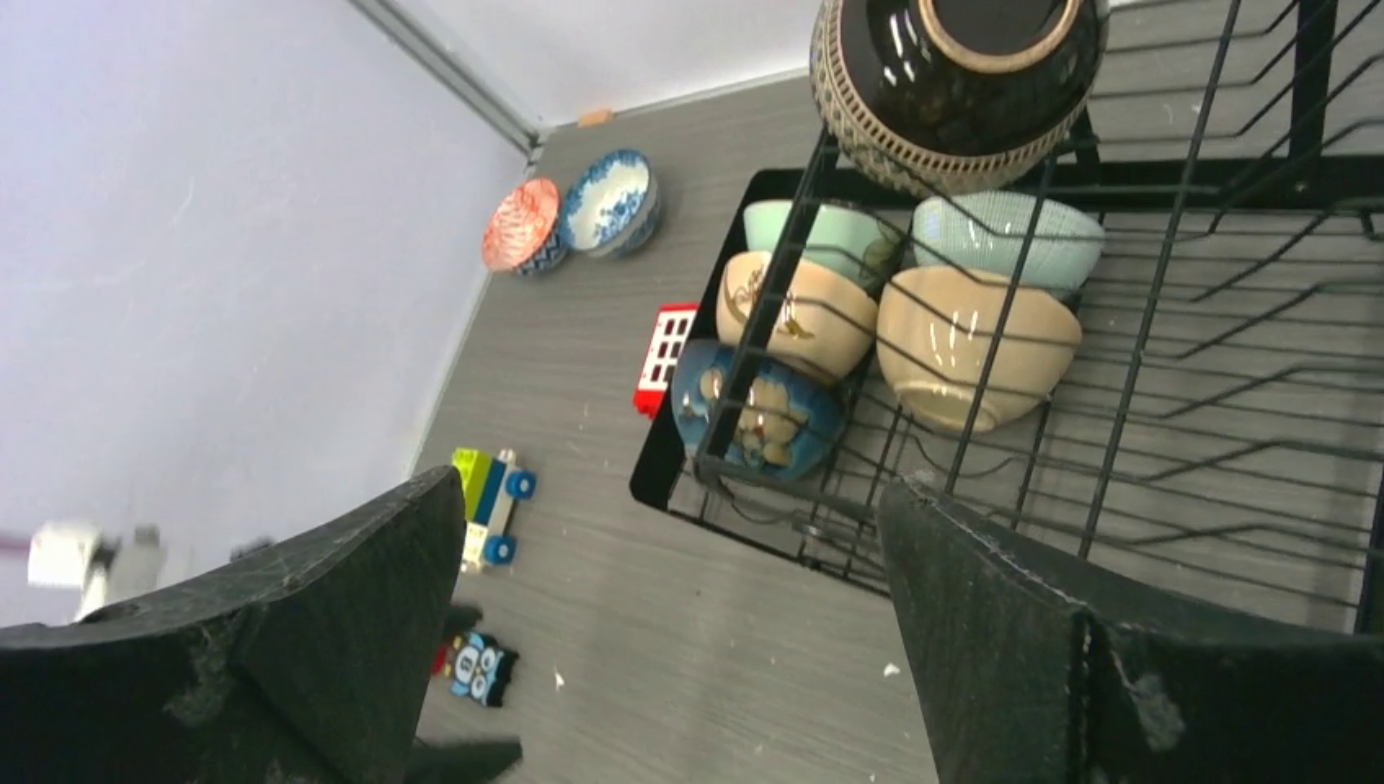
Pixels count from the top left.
<question>How wide do my fingers need to spread to hold the patterned bowl seen at (612, 208)? Reply in plain English.</question>
<answer>My estimate is 0.112 meters.</answer>
<question>For this image, determine the depth of the black dish rack. Reply in plain English.</question>
<answer>The black dish rack sits about 0.385 meters away.</answer>
<question>please estimate depth for the patterned bowl seen at (612, 208)
Reply in plain English.</question>
<answer>Approximately 0.743 meters.</answer>
